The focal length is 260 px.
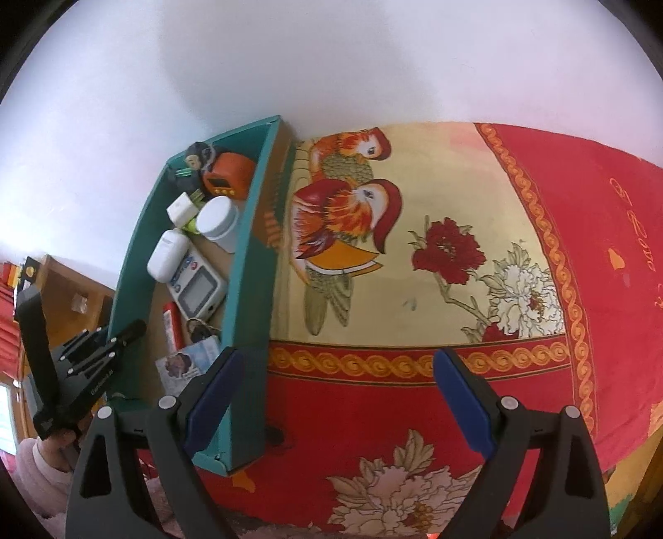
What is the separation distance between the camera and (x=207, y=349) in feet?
0.579

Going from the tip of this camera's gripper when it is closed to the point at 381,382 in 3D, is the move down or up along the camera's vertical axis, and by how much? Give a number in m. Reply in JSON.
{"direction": "down", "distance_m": 0.033}

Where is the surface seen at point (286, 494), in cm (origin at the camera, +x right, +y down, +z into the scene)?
(-3.6, 16.3, 13.8)

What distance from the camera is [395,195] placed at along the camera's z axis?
20.7 centimetres

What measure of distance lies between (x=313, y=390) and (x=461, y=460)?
0.384 ft

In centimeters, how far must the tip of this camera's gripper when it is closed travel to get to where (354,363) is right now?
4.5

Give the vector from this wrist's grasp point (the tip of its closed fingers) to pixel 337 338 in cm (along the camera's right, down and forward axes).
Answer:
(0.1, 0.6, 4.7)

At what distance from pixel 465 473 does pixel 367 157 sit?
0.921ft

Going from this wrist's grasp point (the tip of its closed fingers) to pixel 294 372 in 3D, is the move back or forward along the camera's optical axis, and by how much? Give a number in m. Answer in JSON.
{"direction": "forward", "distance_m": 0.044}

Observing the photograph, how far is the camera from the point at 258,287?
0.581 ft

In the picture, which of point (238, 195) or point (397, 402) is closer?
point (397, 402)

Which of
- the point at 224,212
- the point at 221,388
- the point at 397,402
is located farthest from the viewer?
the point at 224,212

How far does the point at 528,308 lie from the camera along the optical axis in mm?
146

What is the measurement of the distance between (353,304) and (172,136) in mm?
319

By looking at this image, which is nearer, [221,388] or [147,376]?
[221,388]

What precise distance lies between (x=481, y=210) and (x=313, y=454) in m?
0.230

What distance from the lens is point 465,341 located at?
15.3 cm

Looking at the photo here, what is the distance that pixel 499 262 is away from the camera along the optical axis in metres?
0.165

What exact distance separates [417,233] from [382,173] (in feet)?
0.233

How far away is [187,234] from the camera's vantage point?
0.840ft

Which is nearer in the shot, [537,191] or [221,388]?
[221,388]

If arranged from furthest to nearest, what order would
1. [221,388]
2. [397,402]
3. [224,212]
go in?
[224,212], [397,402], [221,388]

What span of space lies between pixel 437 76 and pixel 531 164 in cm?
13.0

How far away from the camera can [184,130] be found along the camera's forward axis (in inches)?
9.71

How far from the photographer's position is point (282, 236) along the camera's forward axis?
8.54 inches

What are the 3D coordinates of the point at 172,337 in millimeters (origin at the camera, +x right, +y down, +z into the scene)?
(-155, 56, 204)

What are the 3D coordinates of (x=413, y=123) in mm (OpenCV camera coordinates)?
(87, -171, 234)
